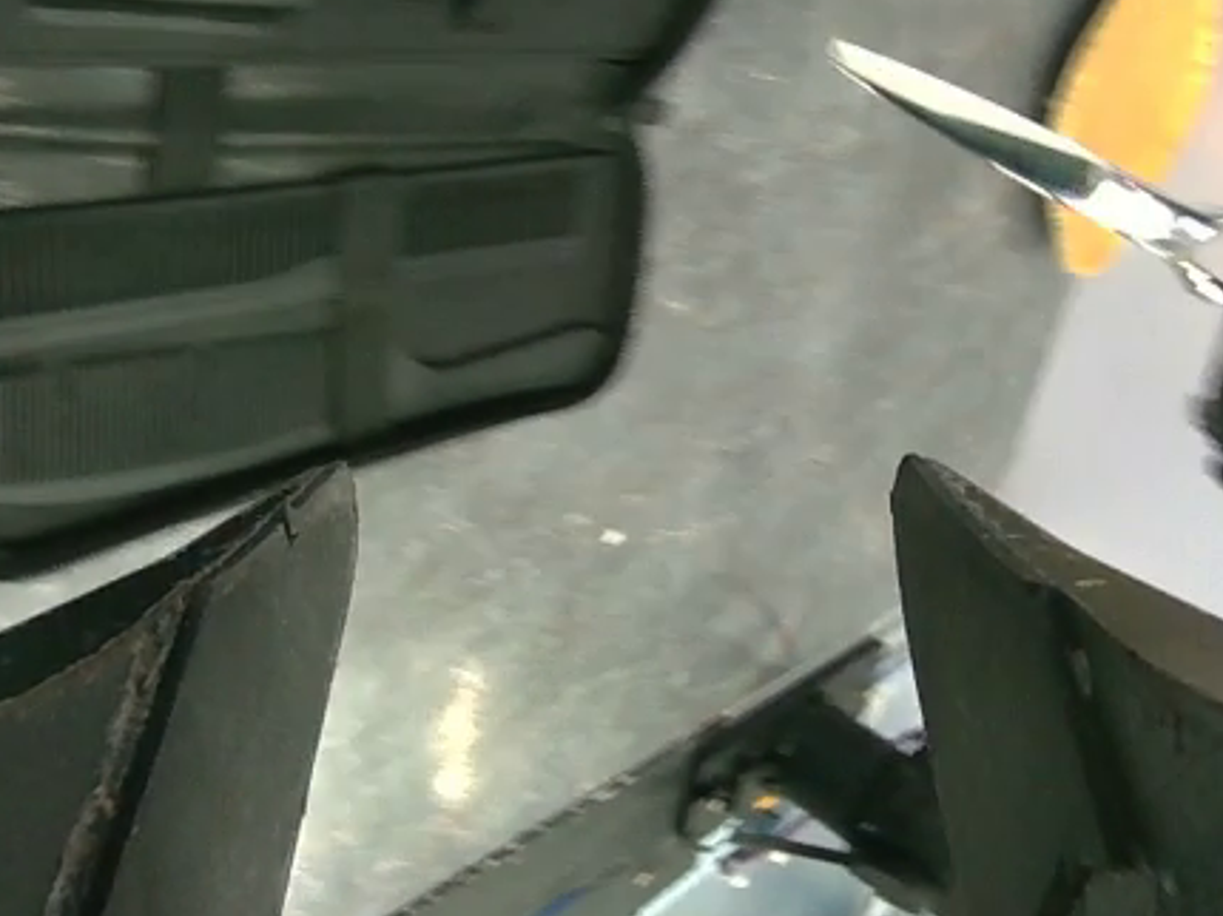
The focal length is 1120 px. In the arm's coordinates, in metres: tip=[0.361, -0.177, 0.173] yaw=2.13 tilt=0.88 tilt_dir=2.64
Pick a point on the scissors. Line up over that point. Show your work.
Scissors: at (1033, 155)
Spot straight below the gripper: (111, 201)
Offset right in the picture ~ 0.107 m
Offset up in the picture ~ 0.020 m
Picture right, in the arm's axes = (cos(yaw), sin(yaw)) = (cos(2.13), sin(2.13)) = (-0.531, 0.848)
Picture up, in the arm's axes = (-sin(yaw), cos(yaw)) = (-0.848, -0.531)
Move = offset right * picture right + offset up * picture up = 0.107 * (-0.531, 0.848) + 0.020 * (-0.848, -0.531) = (-0.074, 0.080) m
Goal = tip + move = (0.361, -0.177) + (-0.074, 0.080) = (0.287, -0.097) m
Length of the move = sqrt((-0.074)**2 + 0.080**2) = 0.109 m
Lined up before the move (within 0.02 m)? 0.109 >= 0.02, so no
